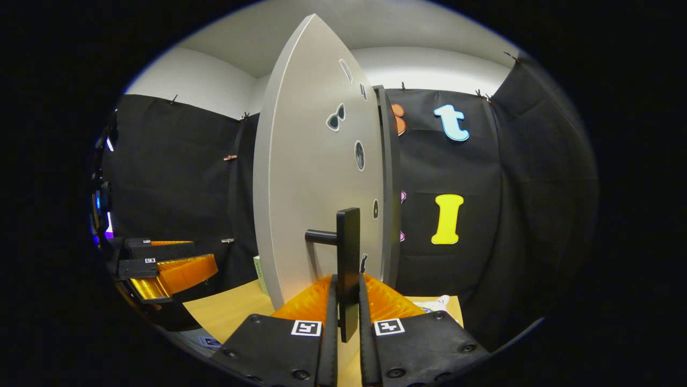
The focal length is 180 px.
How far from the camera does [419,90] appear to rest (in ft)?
2.700

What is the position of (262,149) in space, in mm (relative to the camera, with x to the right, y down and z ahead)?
(-47, -32, 88)

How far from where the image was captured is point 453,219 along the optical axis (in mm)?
808

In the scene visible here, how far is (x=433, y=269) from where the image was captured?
33.25 inches

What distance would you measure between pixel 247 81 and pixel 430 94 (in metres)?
1.642

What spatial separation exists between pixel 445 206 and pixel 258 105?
158.9cm

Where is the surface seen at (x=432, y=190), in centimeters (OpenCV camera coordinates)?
(46.7, -4.7, 83.4)

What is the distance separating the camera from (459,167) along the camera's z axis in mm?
783

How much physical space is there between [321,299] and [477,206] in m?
1.016

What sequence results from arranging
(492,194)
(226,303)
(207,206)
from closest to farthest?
(226,303), (492,194), (207,206)

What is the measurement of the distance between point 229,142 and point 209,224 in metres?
0.695

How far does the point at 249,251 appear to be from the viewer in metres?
0.967

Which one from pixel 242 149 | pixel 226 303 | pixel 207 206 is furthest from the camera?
pixel 242 149

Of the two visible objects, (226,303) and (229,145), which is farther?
(229,145)

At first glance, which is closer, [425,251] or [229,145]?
[425,251]

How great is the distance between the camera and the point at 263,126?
0.088 meters

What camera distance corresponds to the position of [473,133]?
738 millimetres

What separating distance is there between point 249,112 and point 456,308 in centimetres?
198.7

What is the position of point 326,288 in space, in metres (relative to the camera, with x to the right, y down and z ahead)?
(-0.013, 0.072, 0.104)

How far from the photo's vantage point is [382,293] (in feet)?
0.314

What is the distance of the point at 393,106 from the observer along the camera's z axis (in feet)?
2.808

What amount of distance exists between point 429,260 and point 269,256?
1.004 meters

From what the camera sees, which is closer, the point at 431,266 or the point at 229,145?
the point at 431,266
